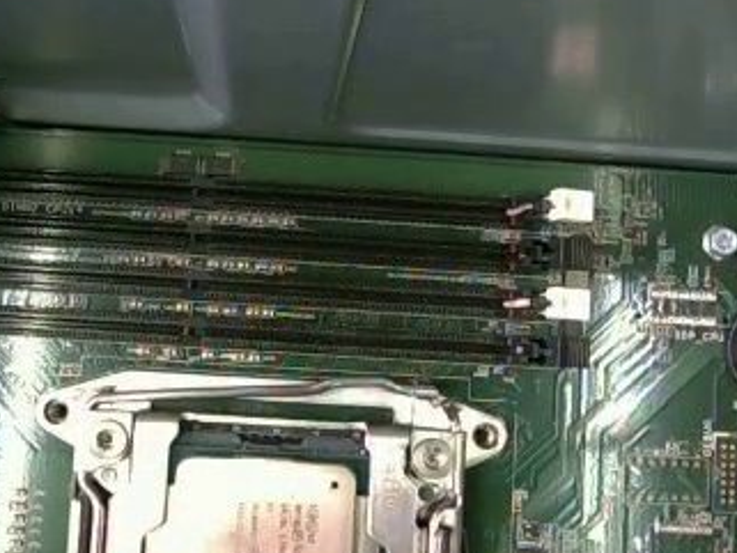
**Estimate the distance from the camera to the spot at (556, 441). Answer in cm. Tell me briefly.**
20.5cm or so.

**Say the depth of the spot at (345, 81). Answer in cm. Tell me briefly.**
16.7cm, roughly.

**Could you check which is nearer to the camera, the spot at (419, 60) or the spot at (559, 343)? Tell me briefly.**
That's the spot at (419, 60).

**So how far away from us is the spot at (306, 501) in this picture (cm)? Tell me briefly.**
19.0cm.

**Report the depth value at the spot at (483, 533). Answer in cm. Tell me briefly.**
I'd say 20.1cm.

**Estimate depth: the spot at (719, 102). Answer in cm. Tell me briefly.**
17.1cm, roughly.

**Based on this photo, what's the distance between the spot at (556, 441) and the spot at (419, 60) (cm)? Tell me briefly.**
Best guess: 9.4cm.

